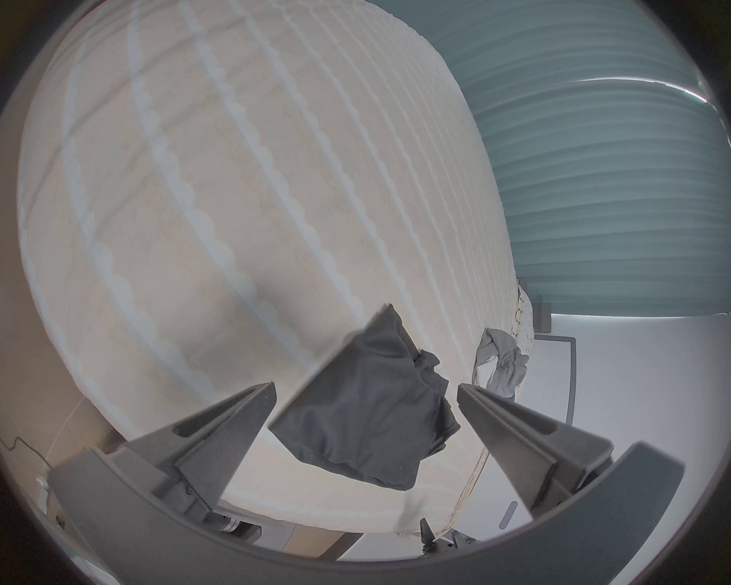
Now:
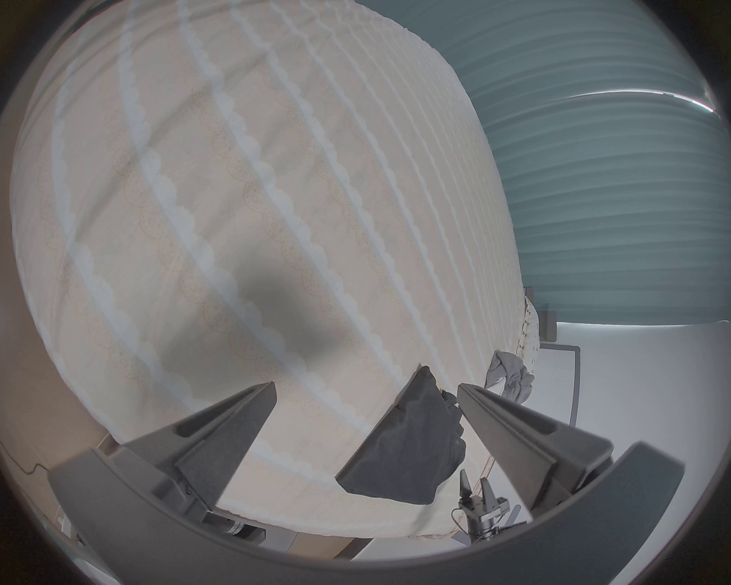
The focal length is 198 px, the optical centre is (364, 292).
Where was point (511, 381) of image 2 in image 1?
[504, 361]
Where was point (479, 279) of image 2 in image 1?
[463, 241]
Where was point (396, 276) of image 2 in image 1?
[355, 197]
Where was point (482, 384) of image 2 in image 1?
[473, 363]
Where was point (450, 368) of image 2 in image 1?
[430, 326]
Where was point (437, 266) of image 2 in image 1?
[408, 207]
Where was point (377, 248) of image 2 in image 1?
[333, 165]
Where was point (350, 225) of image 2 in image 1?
[303, 139]
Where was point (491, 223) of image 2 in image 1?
[477, 195]
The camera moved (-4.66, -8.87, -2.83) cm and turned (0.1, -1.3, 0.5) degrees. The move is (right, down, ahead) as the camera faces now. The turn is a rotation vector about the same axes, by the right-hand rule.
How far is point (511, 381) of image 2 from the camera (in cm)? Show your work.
Same point in image 1: (504, 361)
Lens distortion: too large to triangulate
Estimated depth ≈ 53.1 cm
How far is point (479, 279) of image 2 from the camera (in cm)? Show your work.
Same point in image 1: (463, 241)
Lens distortion: too large to triangulate
Estimated depth ≈ 45.7 cm
